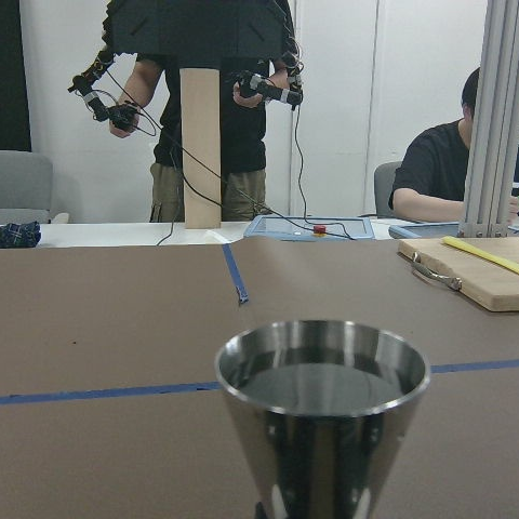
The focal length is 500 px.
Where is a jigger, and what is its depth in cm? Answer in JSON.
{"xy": [321, 394], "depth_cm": 20.4}
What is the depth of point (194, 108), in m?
1.245
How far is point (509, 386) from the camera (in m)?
0.347
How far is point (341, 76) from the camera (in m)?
2.570
